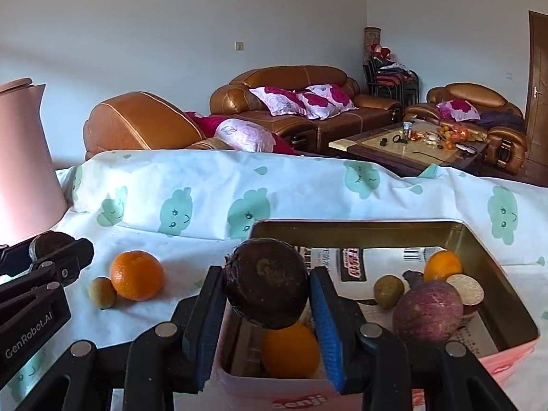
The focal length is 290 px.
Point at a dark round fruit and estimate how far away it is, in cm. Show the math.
Pixel: (267, 283)
Endpoints: (262, 327), (270, 238)
Size in pixels = sqrt((270 - 262)^2 + (327 - 238)^2) = 89 px
True size ≈ 3.7 cm
Depth = focal length * true size / size in pixels = 290 * 3.7 / 89 = 12.1 cm
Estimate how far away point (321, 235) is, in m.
0.252
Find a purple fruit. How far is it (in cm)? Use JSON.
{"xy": [427, 313], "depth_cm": 14.3}
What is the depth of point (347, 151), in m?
1.605
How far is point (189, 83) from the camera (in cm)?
243.6
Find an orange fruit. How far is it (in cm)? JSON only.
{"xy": [290, 349], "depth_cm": 14.8}
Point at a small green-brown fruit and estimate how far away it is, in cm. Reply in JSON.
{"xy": [389, 290], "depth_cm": 19.5}
